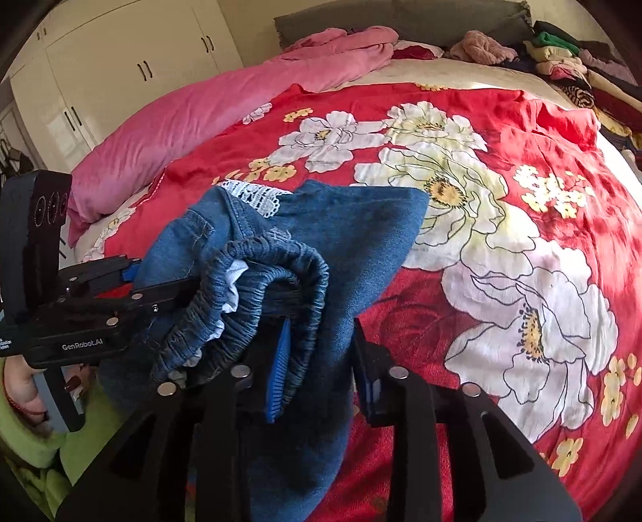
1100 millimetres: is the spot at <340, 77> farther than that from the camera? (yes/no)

No

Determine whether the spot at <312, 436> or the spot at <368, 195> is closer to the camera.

The spot at <312, 436>

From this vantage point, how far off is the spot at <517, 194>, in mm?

171 millimetres

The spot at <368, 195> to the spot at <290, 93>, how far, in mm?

571 millimetres

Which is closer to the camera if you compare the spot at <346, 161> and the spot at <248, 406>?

The spot at <248, 406>

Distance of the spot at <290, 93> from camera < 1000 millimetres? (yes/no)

Yes

